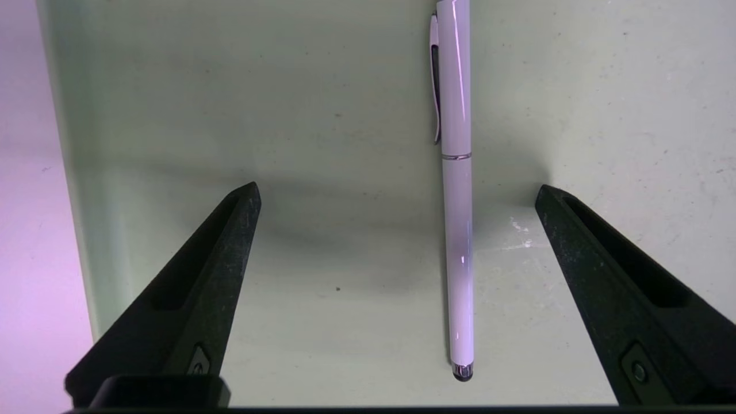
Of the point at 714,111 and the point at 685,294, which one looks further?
the point at 714,111

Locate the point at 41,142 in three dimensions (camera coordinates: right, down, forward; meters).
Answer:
(-0.112, -0.023, 0.126)

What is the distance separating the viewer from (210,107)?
0.391 feet

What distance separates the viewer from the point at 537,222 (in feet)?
0.426

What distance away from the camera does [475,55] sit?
0.112 metres

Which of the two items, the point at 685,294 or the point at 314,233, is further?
the point at 314,233

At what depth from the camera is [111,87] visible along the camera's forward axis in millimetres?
118

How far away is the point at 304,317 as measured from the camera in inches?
5.74

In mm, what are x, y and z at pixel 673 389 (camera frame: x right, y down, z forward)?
(55, 32, 66)

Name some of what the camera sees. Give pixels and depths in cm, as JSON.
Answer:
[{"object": "pen", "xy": [457, 229], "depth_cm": 12.5}]

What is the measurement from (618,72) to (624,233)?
0.055 m

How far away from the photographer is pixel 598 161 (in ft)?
0.399

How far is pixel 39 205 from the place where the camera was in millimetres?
134

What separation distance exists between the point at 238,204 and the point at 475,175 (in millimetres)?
76

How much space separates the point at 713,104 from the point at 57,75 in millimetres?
208

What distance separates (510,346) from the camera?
0.148m

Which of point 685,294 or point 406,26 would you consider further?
point 406,26

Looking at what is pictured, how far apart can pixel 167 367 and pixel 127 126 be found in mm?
92
